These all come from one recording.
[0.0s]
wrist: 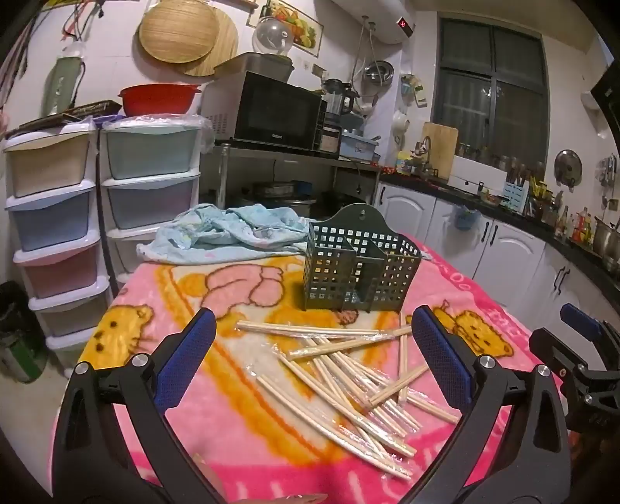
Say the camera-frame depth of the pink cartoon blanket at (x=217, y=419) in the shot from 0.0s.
170 millimetres.
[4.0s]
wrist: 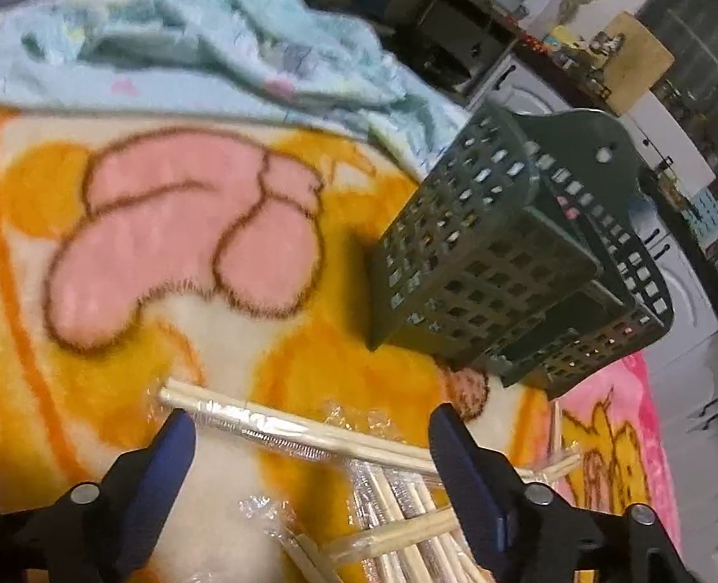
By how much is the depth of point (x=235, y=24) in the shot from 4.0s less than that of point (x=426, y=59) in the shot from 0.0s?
1228 millimetres.
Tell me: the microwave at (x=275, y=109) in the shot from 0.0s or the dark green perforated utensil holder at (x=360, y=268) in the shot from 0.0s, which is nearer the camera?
The dark green perforated utensil holder.
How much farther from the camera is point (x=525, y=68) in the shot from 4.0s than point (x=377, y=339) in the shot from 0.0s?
863 millimetres.
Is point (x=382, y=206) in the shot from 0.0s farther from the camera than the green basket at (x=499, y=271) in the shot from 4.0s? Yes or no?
Yes.
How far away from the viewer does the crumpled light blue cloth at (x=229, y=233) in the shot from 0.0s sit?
504 millimetres.
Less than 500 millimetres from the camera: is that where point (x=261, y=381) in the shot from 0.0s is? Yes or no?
Yes.
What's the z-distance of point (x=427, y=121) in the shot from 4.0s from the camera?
353 millimetres.
